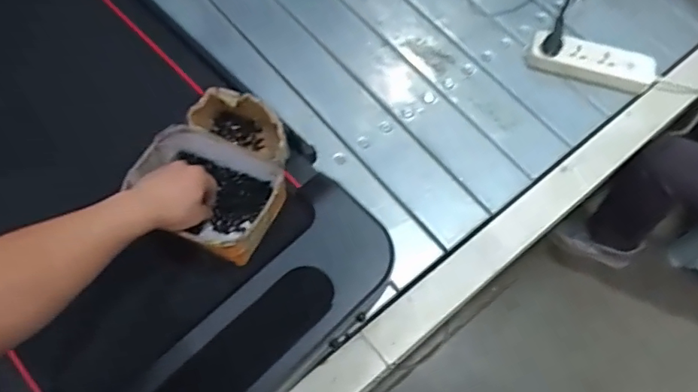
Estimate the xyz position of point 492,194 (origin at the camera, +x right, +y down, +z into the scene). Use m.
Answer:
(0.239, -0.002, 0.882)

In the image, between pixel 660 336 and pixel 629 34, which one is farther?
pixel 660 336

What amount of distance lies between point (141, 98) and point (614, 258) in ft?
4.807

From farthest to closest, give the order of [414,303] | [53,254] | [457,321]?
[457,321] > [414,303] > [53,254]

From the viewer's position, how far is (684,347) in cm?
163.4

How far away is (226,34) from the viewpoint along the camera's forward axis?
1.066m

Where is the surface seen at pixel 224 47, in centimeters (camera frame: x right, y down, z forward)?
(-26.1, -31.1, 111.0)

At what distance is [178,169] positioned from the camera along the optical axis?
25.00 inches

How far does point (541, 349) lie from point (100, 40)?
4.718ft

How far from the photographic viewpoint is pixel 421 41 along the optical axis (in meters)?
1.039

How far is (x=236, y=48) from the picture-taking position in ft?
3.533

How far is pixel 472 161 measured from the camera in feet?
2.961

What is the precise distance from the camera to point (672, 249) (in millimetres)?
1705

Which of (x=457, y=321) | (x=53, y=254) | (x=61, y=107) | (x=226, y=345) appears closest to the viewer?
(x=53, y=254)

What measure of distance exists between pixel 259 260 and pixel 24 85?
0.727 meters

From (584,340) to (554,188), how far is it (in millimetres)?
949

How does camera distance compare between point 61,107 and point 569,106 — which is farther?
point 61,107

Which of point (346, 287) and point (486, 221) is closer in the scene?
point (346, 287)

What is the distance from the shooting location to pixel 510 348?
1612 mm

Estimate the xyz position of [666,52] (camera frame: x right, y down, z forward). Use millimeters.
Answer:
(691, -312, 1151)

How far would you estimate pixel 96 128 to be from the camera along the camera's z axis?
1.104m

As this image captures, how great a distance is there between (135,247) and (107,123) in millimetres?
491

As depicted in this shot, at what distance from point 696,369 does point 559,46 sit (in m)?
1.222
